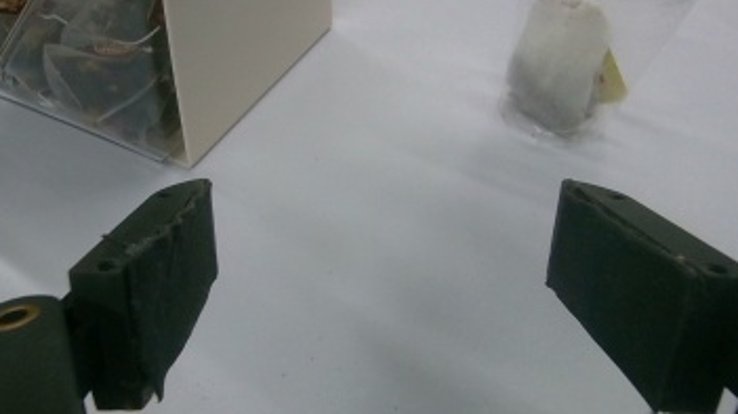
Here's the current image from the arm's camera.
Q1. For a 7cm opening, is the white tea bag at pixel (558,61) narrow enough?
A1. Yep

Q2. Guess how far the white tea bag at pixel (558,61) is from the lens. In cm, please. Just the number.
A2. 17.7

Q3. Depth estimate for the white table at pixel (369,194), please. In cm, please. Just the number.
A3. 19.1

